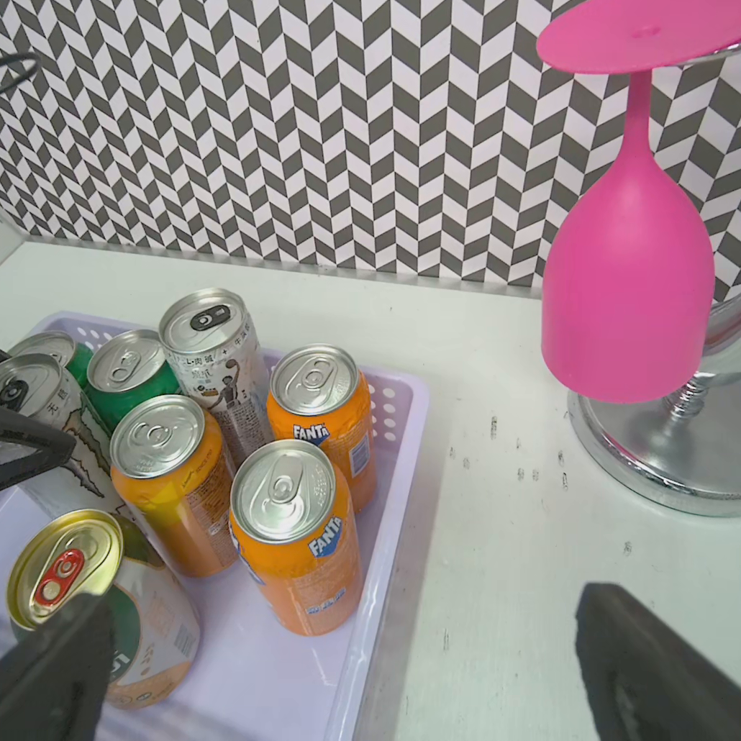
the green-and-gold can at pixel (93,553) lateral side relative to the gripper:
left
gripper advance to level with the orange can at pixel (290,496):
116 mm
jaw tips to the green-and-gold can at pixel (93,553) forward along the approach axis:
101 mm
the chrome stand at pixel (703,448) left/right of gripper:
right
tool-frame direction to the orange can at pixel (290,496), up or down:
down
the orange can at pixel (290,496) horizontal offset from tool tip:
left: 14 mm
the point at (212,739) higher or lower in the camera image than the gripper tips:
lower
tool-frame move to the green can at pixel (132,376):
left: 120 mm / down: 76 mm / forward: 201 mm
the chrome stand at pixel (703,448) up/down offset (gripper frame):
down: 131 mm
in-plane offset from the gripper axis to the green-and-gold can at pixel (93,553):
left: 110 mm / down: 108 mm
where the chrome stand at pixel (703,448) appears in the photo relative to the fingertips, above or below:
above
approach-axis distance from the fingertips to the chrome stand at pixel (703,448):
207 mm
